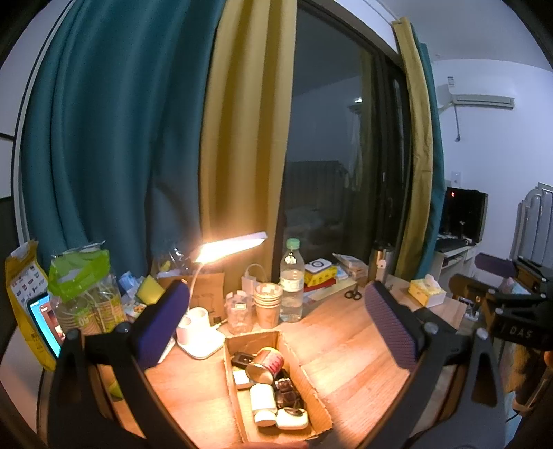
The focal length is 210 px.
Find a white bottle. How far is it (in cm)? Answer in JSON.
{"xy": [292, 265], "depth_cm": 50.8}
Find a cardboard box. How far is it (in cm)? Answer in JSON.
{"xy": [250, 343], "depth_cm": 40.2}
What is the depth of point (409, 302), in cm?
57.0
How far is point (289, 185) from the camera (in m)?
0.818
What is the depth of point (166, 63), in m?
0.365
